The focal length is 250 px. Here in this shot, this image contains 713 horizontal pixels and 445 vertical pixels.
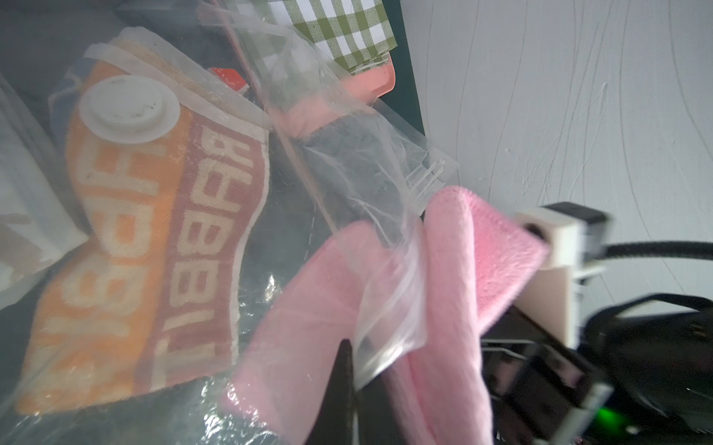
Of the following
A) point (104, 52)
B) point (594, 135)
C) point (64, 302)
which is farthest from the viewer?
point (594, 135)

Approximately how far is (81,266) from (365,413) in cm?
21.9

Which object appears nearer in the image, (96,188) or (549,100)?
(96,188)

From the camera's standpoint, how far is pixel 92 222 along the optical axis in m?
0.173

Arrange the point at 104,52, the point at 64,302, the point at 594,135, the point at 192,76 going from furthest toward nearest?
the point at 594,135
the point at 192,76
the point at 104,52
the point at 64,302

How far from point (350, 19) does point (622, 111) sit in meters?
0.486

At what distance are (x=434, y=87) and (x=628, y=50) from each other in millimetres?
322

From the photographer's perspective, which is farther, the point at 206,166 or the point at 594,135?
the point at 594,135

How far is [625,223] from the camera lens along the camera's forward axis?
0.466 metres

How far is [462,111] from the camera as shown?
0.579 meters

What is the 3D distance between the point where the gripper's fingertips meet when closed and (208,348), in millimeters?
183

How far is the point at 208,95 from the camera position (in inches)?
9.72

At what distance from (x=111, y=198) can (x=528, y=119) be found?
653 mm

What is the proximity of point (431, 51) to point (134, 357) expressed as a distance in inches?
27.48

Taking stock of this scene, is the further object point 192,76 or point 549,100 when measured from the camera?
point 549,100

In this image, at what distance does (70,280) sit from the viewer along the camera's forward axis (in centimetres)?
16.8

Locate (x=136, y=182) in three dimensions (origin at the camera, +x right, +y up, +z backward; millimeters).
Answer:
(-166, 25, -190)

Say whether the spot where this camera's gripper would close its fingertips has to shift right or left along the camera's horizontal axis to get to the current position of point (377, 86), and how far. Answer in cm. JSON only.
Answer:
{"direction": "right", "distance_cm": 4.2}

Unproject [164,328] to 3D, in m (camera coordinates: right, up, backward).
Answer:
(-0.154, -0.085, -0.202)

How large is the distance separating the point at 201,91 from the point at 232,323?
211 millimetres

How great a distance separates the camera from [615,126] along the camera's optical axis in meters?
0.440

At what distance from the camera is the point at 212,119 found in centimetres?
24.1

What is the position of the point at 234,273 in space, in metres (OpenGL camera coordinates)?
(-0.116, -0.051, -0.244)

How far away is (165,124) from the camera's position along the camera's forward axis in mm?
207

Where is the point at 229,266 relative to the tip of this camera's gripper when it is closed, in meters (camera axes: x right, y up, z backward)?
(-0.119, 0.007, -0.143)

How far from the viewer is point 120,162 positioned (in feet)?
0.609

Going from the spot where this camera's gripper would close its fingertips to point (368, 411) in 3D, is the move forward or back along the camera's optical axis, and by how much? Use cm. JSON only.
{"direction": "back", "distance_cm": 3.2}
